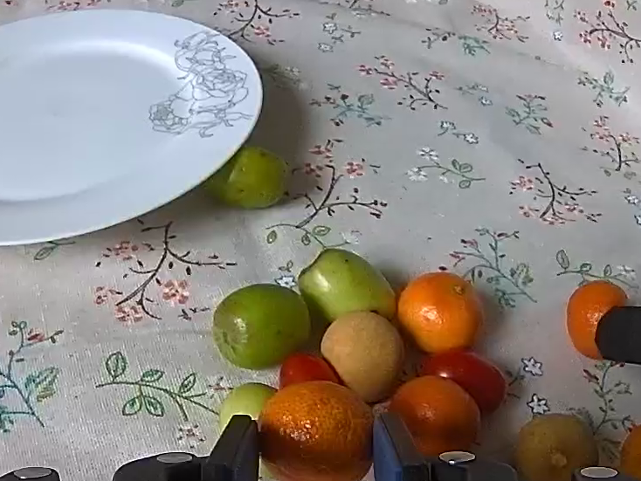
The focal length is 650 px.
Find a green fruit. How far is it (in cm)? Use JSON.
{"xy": [262, 322], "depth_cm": 21.7}
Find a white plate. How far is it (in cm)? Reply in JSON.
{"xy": [63, 125], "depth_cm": 30.0}
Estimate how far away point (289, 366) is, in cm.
21.8
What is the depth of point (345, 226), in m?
0.290
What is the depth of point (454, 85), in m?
0.393
